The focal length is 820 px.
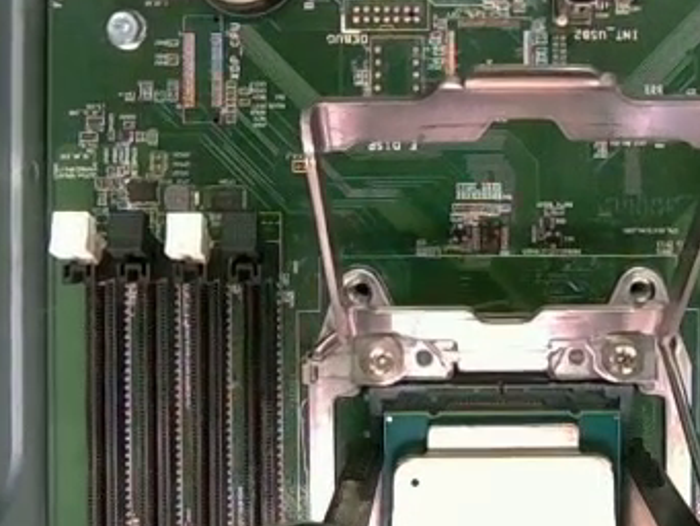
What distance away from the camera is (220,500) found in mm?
169

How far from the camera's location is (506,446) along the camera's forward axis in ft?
0.504

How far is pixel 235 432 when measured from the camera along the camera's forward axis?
168mm

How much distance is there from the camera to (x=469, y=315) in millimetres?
158

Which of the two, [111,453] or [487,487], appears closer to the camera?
[487,487]

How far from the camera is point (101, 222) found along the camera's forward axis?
0.555 feet

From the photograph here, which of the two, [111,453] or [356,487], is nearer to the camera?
[356,487]

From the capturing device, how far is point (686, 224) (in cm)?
15.5

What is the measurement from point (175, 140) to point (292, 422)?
2.38 inches

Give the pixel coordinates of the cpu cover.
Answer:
(530, 105)

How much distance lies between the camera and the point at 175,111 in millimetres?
166

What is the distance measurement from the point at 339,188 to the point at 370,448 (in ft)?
0.168

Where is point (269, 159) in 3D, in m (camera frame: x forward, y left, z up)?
(0.164, 0.016, 0.021)

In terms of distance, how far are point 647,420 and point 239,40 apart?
0.111 m

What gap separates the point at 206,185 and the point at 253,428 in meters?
0.049

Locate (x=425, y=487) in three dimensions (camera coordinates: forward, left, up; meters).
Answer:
(0.152, -0.014, -0.041)

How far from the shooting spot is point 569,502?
0.146 meters
